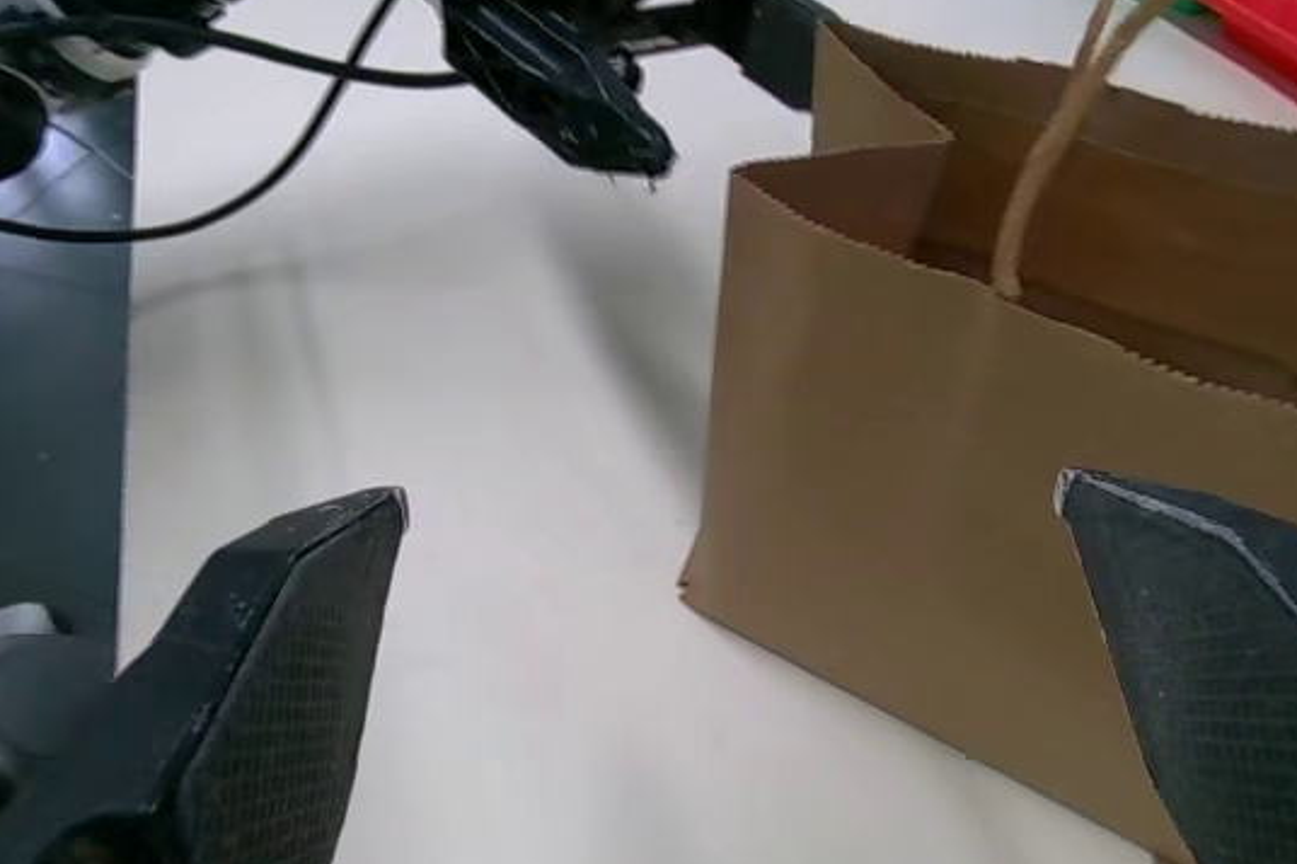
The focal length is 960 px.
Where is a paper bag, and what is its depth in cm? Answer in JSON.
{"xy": [901, 412], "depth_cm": 19.0}
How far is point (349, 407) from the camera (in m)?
0.346
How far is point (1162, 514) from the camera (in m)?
0.084
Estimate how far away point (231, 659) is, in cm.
6.4
